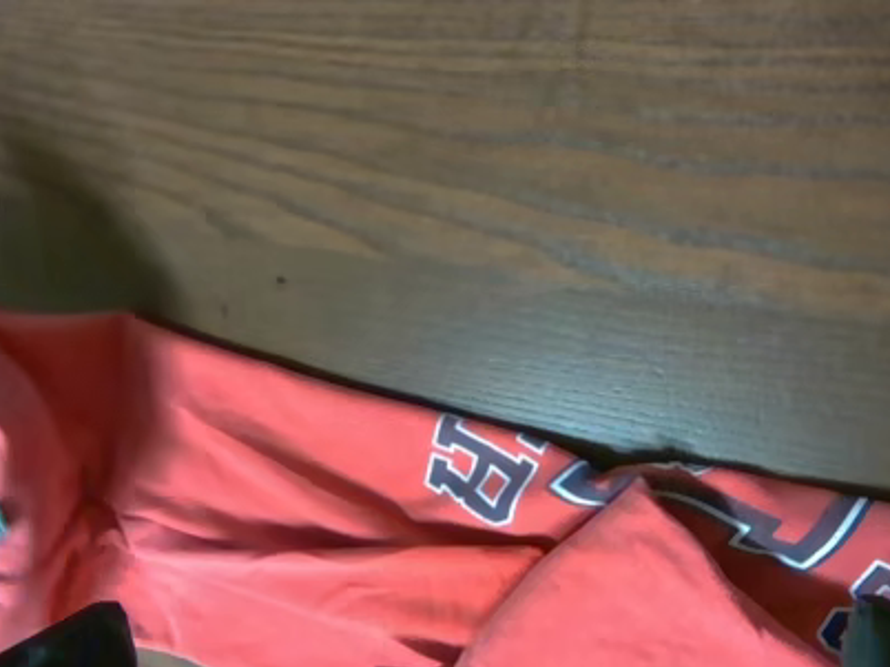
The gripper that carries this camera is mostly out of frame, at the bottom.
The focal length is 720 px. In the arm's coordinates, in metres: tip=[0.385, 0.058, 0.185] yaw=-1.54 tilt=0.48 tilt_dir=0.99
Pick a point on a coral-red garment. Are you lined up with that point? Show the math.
Coral-red garment: at (561, 619)
Going straight down, the gripper lands at: (688, 414)
Offset right in the image ≈ -0.038 m
Offset up in the image ≈ -0.077 m
Image right, in the arm's axes = (cos(yaw), sin(yaw)) = (cos(-1.54), sin(-1.54)) = (0.031, -1.000)
Image up, in the arm's axes = (-sin(yaw), cos(yaw)) = (1.000, 0.031)
Move = offset right * image right + offset up * image up = -0.038 * (0.031, -1.000) + (-0.077) * (1.000, 0.031) = (-0.078, 0.036) m
Goal = tip + move = (0.385, 0.058) + (-0.078, 0.036) = (0.307, 0.094) m
Distance to move = sqrt((-0.078)^2 + 0.036^2) = 0.086 m
Lined up (within 0.02 m)? 0.086 >= 0.02, so no
